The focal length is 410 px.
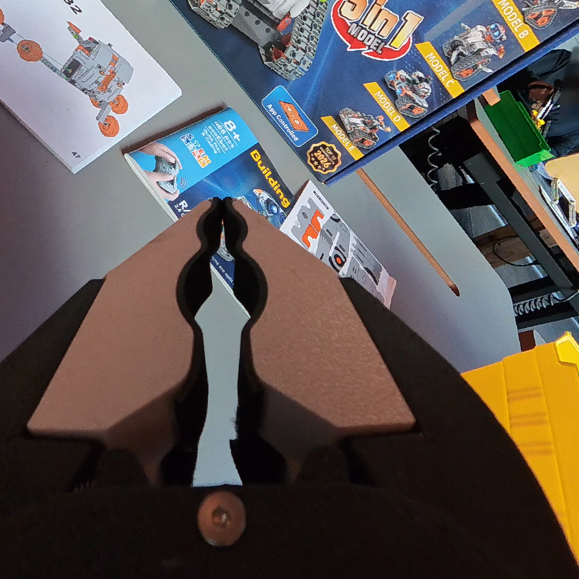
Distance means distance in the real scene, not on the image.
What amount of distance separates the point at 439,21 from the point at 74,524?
0.327 m

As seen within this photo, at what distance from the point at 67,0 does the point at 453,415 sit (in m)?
0.296

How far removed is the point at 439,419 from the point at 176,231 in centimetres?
7.4

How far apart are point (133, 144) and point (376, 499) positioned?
226mm

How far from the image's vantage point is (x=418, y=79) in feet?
0.969

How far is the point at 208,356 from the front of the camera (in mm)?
217

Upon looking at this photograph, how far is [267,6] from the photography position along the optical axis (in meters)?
0.284

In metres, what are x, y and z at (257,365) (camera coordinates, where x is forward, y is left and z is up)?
(0.077, 0.007, -0.013)

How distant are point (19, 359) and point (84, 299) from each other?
18 mm

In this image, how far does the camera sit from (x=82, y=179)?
0.624 feet

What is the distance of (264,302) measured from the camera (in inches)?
3.55

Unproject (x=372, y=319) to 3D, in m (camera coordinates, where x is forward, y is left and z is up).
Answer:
(0.090, -0.016, -0.005)

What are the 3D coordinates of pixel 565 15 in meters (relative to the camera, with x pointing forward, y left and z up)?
(0.254, -0.165, 0.168)

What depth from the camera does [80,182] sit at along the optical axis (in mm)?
189

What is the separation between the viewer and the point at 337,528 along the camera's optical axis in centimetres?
5.5

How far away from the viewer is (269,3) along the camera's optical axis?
11.14 inches

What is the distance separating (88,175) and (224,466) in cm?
16.1

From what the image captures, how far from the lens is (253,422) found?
0.079 meters
